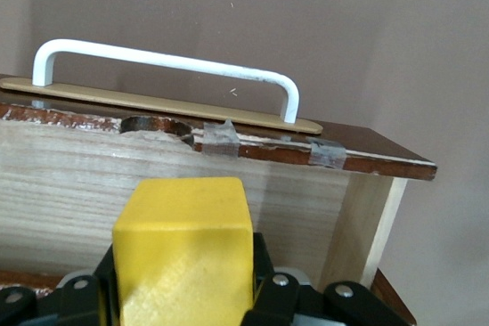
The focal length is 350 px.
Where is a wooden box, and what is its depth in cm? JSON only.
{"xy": [33, 175], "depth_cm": 25.7}
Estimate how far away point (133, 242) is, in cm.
12.2
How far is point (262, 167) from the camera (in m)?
0.266
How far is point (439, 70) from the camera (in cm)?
37.9
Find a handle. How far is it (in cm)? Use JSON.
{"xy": [43, 72], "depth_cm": 20.8}
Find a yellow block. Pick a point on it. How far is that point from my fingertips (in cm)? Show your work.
Where the fingertips would meet: at (189, 248), depth ~ 16.4 cm
Yellow block: at (183, 247), depth ~ 12.4 cm
Forward = object depth - fingertip depth = 12.4 - 16.4 = -4.0 cm
Right of the fingertips ~ 0.1 cm
Down from the fingertips ~ -1.5 cm
Straight-line distance = sqrt(forward**2 + right**2 + down**2) = sqrt((-4.0)**2 + 0.1**2 + (-1.5)**2) = 4.3 cm
